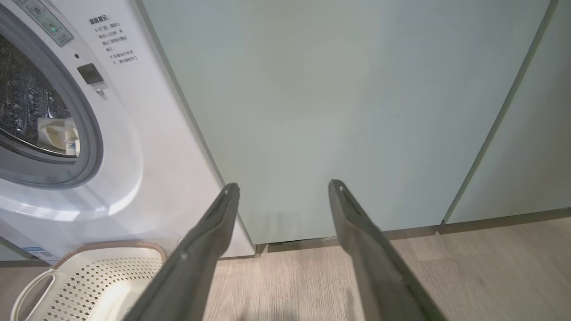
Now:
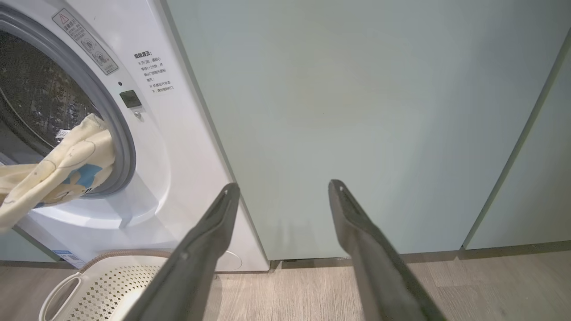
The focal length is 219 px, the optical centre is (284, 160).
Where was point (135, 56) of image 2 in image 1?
[91, 21]
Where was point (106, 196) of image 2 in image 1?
[74, 186]
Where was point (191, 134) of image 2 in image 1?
[162, 113]
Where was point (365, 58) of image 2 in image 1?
[349, 23]
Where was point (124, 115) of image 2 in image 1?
[85, 94]
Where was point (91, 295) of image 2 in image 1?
[68, 291]
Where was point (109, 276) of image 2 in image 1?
[86, 271]
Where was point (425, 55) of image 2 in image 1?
[412, 21]
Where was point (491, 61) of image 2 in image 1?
[478, 29]
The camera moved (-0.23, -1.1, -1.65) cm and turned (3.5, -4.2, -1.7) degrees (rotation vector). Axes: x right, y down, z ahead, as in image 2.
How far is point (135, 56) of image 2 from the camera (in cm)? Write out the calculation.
Same point in image 1: (91, 21)
Lens distortion: too large to triangulate
Estimated depth ~ 24.1 cm
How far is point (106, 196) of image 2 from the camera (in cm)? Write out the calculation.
Same point in image 1: (74, 186)
Lens distortion: too large to triangulate
Estimated depth ~ 42.6 cm
